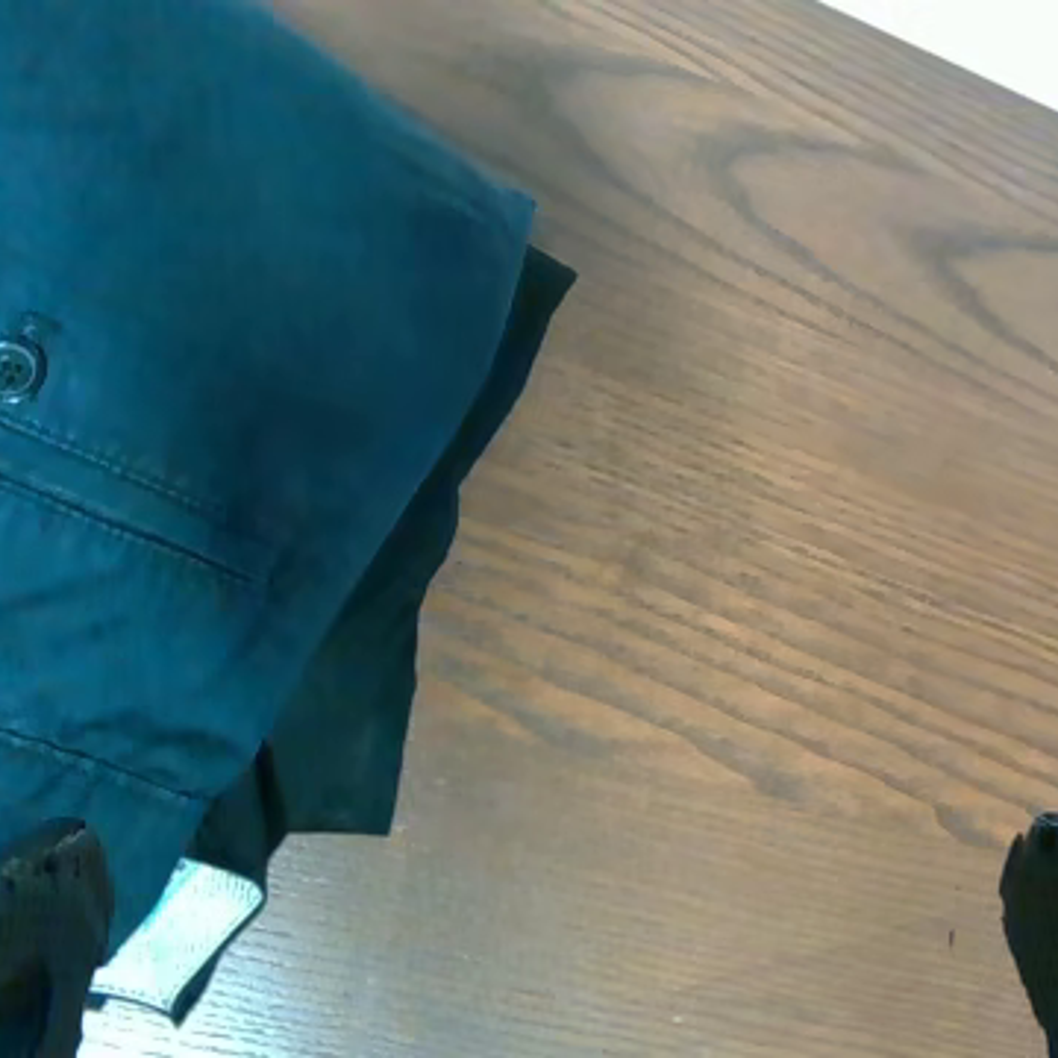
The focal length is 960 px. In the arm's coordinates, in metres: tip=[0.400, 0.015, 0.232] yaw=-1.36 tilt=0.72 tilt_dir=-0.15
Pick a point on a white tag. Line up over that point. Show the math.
White tag: pixel (174, 941)
Going straight down, the gripper lands at: (354, 775)
Error right in the picture ≈ -0.048 m
Error up in the picture ≈ -0.043 m
Picture right, in the arm's axes = (cos(yaw), sin(yaw)) = (cos(-1.36), sin(-1.36)) = (0.209, -0.978)
Picture up, in the arm's axes = (-sin(yaw), cos(yaw)) = (0.978, 0.209)
Move = error right × picture right + error up × picture up = -0.048 × (0.209, -0.978) + (-0.043) × (0.978, 0.209) = (-0.052, 0.038) m
Goal = tip + move = (0.400, 0.015) + (-0.052, 0.038) = (0.348, 0.053) m
Length of the move = √((-0.052)² + 0.038²) = 0.064 m
Lined up before moving (within 0.02 m)? 0.064 ≥ 0.02, so no
